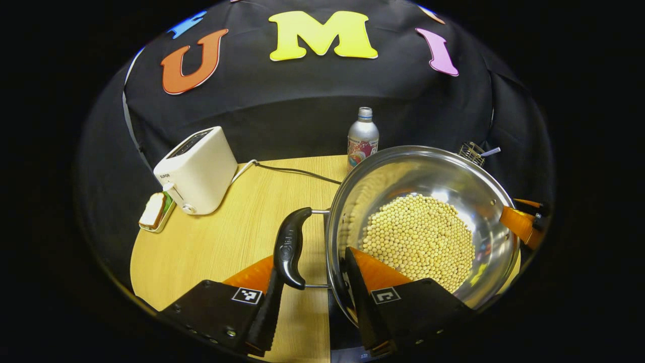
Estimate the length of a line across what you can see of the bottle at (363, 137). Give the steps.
True size ≈ 6.4 cm
Edges: (347, 137), (379, 138)
Size in the image = √((379 - 347)² + (138 - 137)²) = 32 px
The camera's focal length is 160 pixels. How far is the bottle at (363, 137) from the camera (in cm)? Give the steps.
Distance = focal length × true size / size in the image = 160 × 6.4 / 32 = 32.0 cm
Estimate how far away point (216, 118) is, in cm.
43.6
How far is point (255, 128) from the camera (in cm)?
48.1
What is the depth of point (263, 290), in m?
0.072
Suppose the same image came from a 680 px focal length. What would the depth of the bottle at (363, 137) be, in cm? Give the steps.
Distance = focal length × true size / size in the image = 680 × 6.4 / 32 = 136.0 cm
